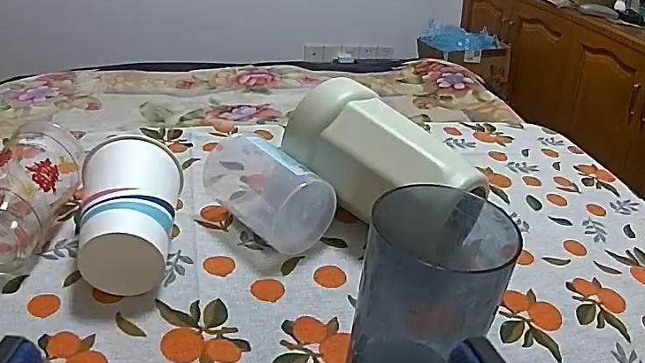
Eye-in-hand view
With x increasing rightward, is the step dx from the paper cup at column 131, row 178 to the image centre positive?
Yes.

To find the paper cup in a copy of this photo rotated 180 degrees, should you look on the left or right?
Right.

